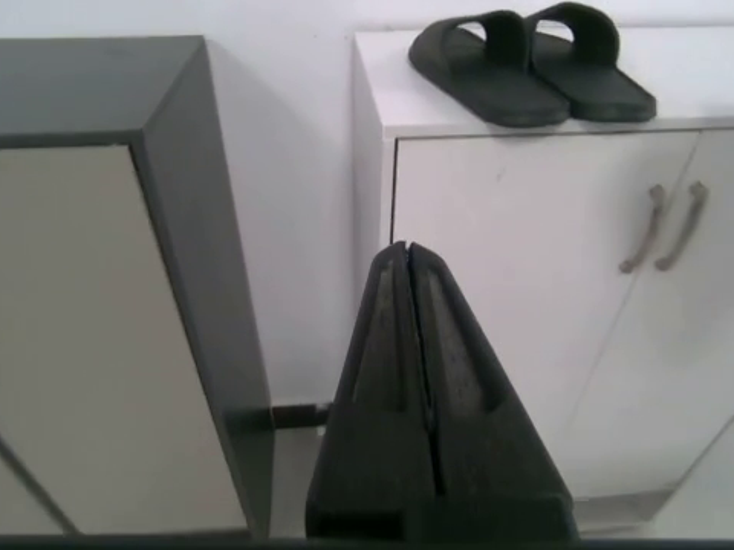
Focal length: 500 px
- estimated depth of the spot at (31, 475): 63.5 centimeters.
- true distance the spot at (340, 170) to the white cabinet seen at (522, 275): 35.2 centimeters.
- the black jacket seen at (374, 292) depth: Black jacket not found.
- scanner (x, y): Not in this picture.
